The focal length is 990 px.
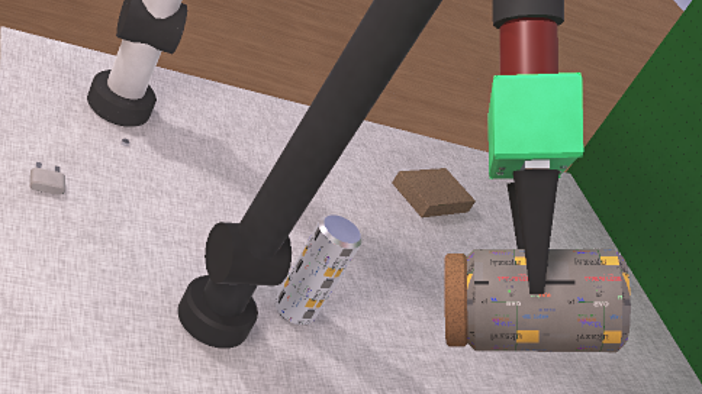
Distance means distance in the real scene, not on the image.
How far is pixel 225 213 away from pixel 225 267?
25.8 centimetres

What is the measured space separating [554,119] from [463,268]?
121 mm

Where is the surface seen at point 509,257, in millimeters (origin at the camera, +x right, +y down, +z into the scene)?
(108, 41, 677)

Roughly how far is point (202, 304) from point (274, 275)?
0.296ft

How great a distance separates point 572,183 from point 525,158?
3.850 feet

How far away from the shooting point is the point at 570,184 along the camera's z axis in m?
1.76

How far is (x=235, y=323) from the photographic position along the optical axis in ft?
3.44

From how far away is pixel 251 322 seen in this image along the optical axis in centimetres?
106.4

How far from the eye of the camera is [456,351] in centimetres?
124.4

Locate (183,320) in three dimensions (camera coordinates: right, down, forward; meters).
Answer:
(-0.180, 0.133, 1.053)

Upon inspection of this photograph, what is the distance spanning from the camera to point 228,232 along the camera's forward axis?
1.00m

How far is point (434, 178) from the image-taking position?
4.941ft

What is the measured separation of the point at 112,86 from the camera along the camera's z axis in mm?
1279

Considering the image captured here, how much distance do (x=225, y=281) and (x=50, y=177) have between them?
0.28m

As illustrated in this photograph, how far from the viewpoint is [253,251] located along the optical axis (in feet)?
3.27

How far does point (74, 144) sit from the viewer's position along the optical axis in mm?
1219

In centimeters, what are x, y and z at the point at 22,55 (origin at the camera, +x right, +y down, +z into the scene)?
(-44.3, -19.1, 131.4)
